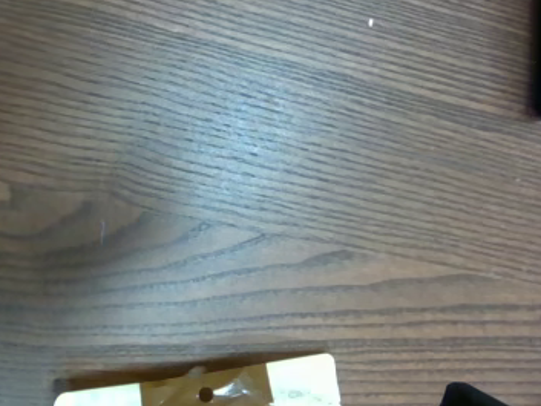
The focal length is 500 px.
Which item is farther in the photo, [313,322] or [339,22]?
[313,322]

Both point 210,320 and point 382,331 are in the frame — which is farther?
point 382,331

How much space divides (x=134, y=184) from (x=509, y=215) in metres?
0.223

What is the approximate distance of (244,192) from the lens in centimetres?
26.7

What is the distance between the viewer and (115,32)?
23.5cm

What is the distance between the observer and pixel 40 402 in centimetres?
24.7

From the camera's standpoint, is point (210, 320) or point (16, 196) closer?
point (16, 196)

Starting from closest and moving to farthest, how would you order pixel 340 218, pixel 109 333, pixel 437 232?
1. pixel 109 333
2. pixel 340 218
3. pixel 437 232

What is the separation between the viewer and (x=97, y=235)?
0.804 ft

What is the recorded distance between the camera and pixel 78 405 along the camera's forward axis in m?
0.246

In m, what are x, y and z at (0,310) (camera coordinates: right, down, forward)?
(-0.138, 0.055, 0.234)

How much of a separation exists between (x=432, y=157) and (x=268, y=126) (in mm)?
98

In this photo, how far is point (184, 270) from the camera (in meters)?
0.262

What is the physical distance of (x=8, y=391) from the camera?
0.241m

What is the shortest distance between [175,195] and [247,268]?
57 mm

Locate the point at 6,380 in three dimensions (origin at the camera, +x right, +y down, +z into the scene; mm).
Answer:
(-139, 94, 240)

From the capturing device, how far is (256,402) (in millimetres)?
272

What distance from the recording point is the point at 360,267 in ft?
0.968

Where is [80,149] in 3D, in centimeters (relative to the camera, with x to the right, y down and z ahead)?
(-9.4, -2.7, 23.7)

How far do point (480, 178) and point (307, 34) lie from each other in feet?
0.436

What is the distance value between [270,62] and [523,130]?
15.7cm

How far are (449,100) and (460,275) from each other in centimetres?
10.3

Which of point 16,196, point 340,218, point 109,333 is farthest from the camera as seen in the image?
point 340,218
